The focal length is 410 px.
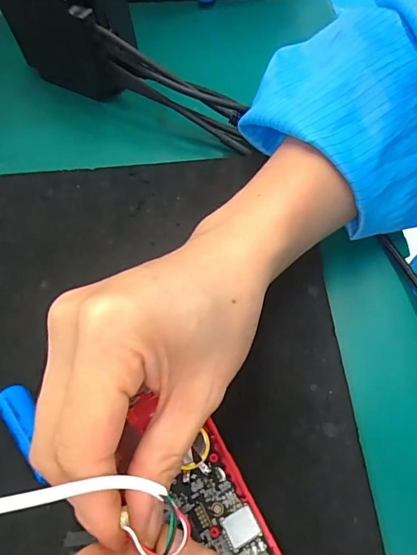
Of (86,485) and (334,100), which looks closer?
(86,485)

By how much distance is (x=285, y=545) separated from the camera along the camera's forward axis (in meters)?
0.17

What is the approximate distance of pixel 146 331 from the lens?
0.415 feet

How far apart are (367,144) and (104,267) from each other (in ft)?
0.53

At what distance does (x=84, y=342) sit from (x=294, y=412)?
121 mm

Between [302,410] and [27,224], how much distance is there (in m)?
0.20

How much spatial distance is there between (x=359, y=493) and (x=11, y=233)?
241mm

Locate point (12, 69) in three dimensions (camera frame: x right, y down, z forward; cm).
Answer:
(-15.8, -17.0, 34.9)

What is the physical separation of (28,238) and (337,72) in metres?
0.20

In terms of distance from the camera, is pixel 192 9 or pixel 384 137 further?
pixel 192 9

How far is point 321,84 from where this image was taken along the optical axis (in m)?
0.21

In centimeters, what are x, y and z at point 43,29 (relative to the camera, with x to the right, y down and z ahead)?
(-11.5, -17.4, 30.0)

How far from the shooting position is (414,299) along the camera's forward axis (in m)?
0.24

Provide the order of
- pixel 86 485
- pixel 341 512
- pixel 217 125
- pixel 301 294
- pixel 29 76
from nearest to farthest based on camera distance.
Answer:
pixel 86 485 → pixel 341 512 → pixel 301 294 → pixel 217 125 → pixel 29 76

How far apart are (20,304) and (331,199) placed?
18.0 centimetres

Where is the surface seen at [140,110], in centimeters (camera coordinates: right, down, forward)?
(-5.3, -13.1, 32.9)

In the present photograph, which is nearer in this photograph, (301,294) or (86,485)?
(86,485)

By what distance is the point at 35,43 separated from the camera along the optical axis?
317 millimetres

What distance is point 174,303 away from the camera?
0.14 meters

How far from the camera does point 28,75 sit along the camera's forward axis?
1.143ft

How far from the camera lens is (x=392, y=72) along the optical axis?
20.6 cm

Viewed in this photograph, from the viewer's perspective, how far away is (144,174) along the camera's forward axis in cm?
28.0

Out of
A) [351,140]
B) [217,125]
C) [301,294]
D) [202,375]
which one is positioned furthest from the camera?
[217,125]
